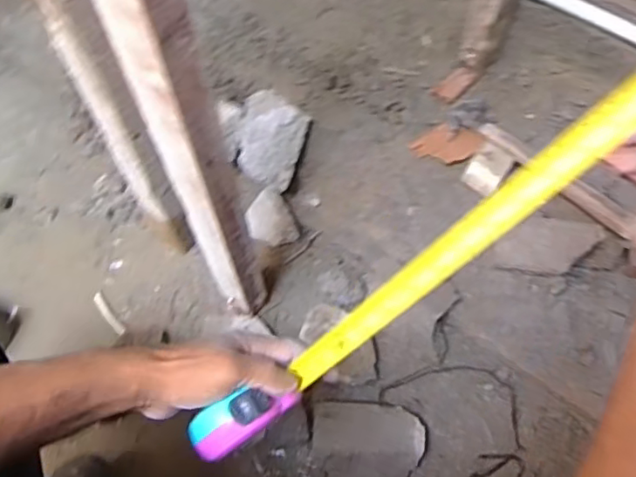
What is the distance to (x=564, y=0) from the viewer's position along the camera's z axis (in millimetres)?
888

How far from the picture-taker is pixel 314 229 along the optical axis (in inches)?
35.69

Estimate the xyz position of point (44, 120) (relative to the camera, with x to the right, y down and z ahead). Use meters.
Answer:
(-0.468, -0.202, 1.044)

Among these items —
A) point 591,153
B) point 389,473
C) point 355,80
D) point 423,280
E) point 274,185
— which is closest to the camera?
point 591,153

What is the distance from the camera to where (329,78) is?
3.271 feet

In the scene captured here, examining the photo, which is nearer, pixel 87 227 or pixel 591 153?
pixel 591 153

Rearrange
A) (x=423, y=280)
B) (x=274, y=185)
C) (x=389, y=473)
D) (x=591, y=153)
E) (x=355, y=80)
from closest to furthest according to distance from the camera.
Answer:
(x=591, y=153), (x=423, y=280), (x=389, y=473), (x=274, y=185), (x=355, y=80)

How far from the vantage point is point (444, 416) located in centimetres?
77.8

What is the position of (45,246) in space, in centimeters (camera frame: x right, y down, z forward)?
(-41.8, 1.2, 93.1)

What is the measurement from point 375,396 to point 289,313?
0.554ft

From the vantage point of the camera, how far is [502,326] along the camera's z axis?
79.7cm

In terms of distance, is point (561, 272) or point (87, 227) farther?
point (87, 227)

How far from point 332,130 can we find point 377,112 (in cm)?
7.9

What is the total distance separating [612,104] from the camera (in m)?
0.374

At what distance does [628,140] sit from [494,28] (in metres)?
0.632

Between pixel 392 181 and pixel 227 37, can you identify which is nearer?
pixel 392 181

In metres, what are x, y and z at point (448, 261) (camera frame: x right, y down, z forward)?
(0.095, 0.017, 0.435)

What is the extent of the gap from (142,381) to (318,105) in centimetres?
59.7

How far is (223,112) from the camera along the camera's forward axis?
0.863m

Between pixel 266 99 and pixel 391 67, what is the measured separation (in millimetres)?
246

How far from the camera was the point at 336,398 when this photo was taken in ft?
2.615

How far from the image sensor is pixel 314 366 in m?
0.495

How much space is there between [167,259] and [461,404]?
473 millimetres
